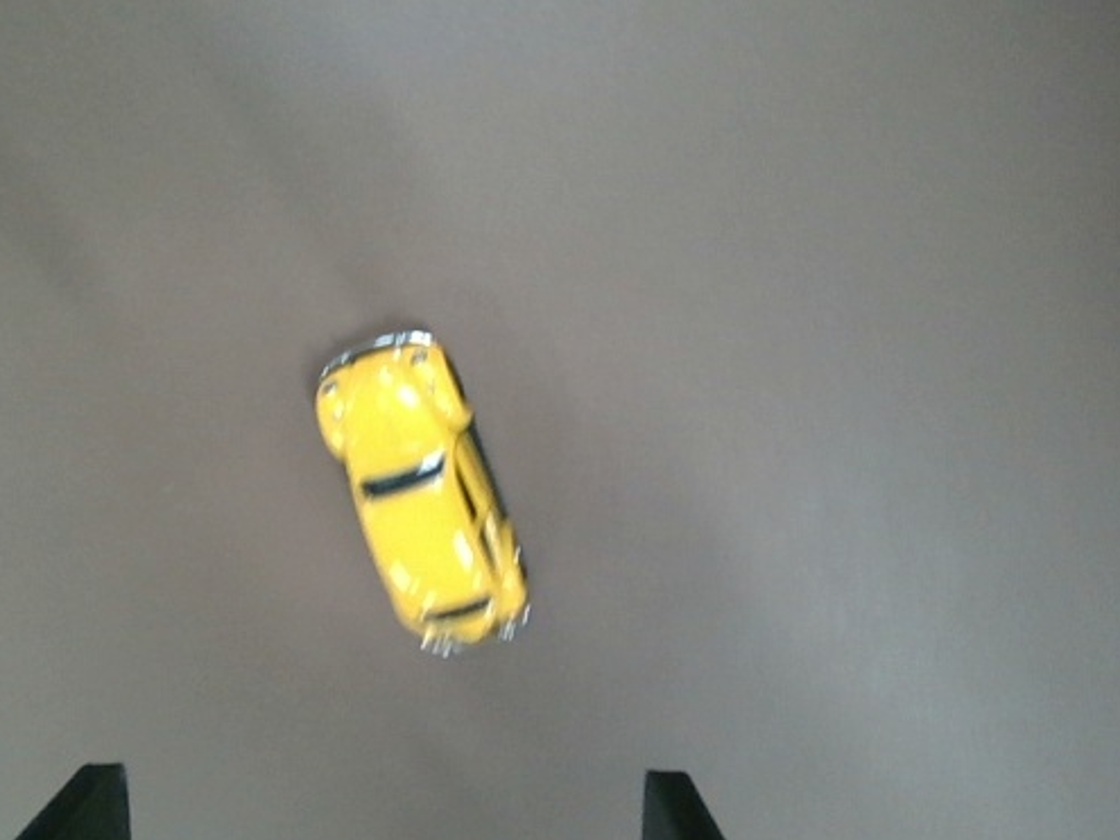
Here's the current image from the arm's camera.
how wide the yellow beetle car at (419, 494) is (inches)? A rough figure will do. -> It's about 2 in across.
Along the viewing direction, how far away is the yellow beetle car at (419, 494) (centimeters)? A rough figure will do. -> I'd say 28 cm.
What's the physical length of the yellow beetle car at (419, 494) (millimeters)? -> It's 109 mm long.
